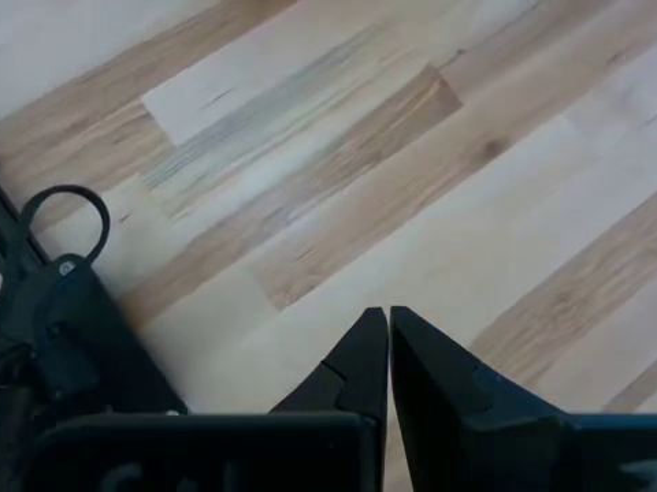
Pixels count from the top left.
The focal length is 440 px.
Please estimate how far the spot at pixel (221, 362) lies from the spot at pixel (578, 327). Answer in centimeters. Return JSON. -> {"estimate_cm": 24.1}
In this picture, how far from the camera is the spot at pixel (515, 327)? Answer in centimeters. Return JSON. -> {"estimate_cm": 29.5}
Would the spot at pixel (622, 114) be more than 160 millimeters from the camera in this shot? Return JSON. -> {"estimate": true}
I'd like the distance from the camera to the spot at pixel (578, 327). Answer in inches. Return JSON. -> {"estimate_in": 11.7}
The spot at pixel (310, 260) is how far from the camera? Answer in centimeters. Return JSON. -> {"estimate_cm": 29.6}
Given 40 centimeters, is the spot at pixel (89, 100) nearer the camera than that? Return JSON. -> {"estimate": true}
